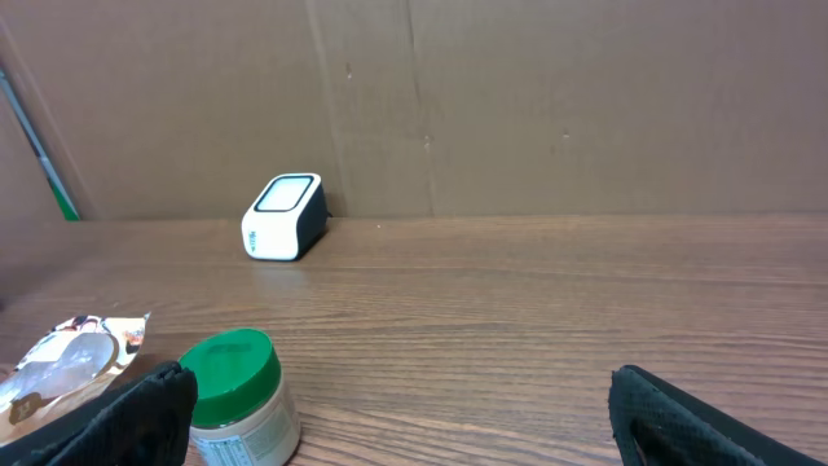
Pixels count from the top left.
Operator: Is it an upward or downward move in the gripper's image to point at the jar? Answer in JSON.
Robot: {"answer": "down"}
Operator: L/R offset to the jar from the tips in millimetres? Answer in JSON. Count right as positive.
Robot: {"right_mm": -103}
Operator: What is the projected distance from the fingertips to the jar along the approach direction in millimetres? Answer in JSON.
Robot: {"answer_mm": 113}
